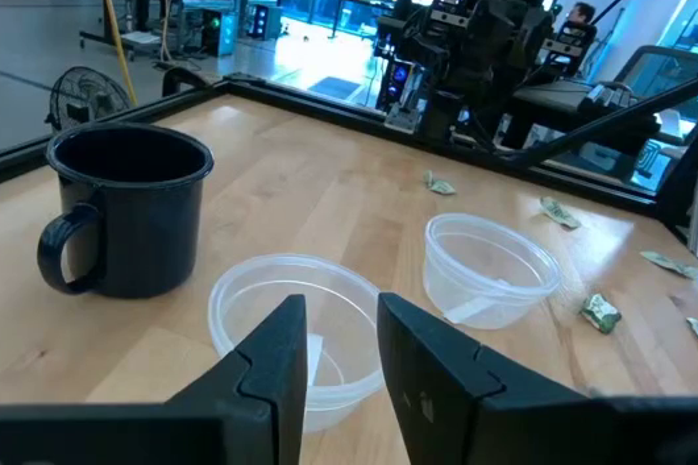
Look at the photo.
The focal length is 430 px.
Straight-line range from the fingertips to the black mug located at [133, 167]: 265 millimetres.
